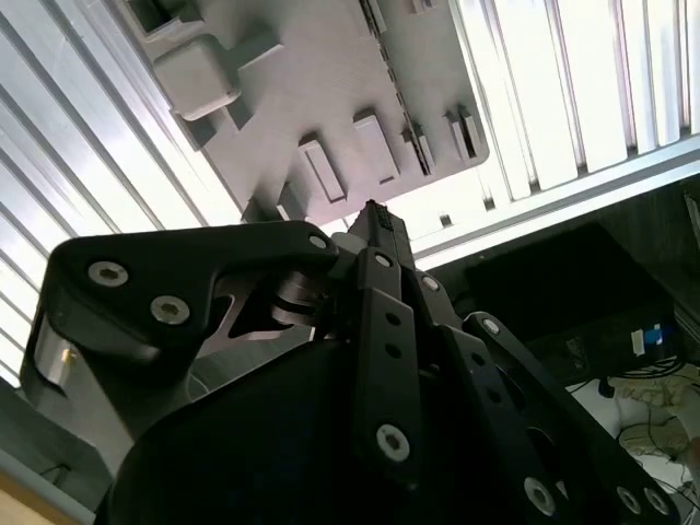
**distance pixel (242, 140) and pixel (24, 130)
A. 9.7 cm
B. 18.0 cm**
B

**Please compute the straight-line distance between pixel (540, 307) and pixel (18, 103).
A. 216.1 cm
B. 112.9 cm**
B

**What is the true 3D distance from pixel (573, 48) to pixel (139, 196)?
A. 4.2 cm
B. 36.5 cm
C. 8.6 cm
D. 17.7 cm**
B

